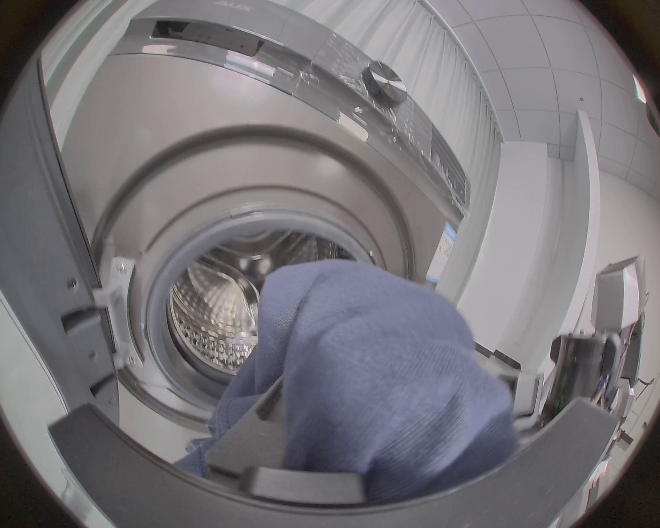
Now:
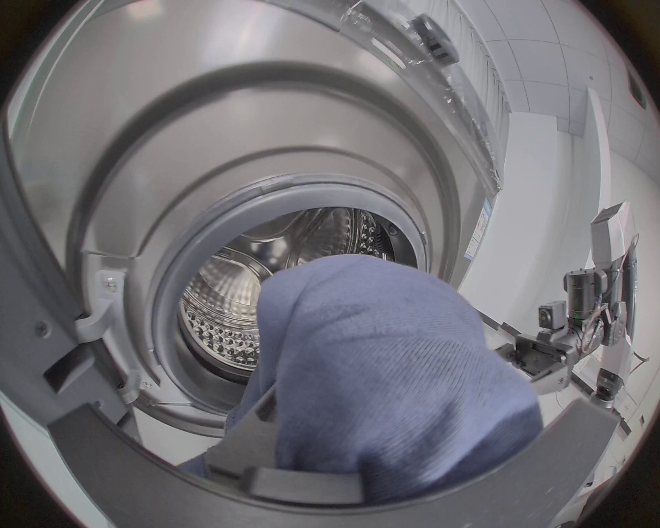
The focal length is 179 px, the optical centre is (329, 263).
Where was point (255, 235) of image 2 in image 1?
[243, 253]
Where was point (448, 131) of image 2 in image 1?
[394, 166]
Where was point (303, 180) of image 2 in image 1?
[264, 208]
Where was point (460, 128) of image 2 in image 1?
[408, 162]
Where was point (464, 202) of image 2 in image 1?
[419, 227]
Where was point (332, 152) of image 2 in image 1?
[288, 188]
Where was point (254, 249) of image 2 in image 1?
[241, 265]
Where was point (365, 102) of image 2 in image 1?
[314, 151]
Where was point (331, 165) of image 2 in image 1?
[287, 198]
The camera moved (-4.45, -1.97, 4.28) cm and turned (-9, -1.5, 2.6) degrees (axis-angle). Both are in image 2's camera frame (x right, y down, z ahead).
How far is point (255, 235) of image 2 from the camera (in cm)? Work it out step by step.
In image 1: (243, 253)
Lens distortion: small
Corrected for the turn = (243, 253) rotated by (9, 1.5, -2.6) degrees = (246, 229)
Shift in x = 246 - 255 = -9 px, too small to triangulate
Depth ≈ 40.0 cm
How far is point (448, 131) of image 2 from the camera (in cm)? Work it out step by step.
In image 1: (394, 166)
Lens distortion: too large to triangulate
Depth ≈ 14.4 cm
